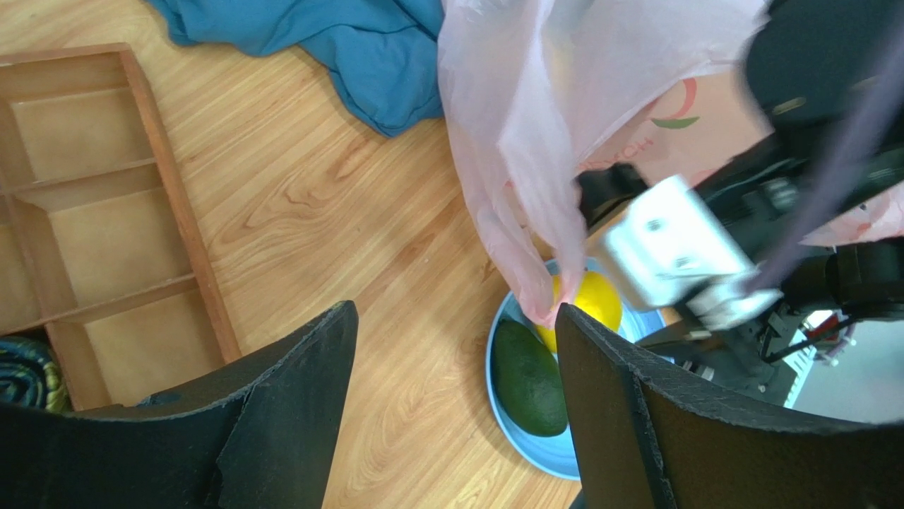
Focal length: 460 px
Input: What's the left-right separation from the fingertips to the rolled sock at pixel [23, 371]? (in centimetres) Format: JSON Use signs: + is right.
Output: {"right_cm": -25}
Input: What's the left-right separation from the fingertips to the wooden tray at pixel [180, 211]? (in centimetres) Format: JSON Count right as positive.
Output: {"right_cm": -19}
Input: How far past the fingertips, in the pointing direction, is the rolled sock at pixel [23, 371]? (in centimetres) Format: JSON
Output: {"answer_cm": 4}
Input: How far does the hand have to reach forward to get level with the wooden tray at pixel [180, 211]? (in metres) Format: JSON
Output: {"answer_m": 0.14}
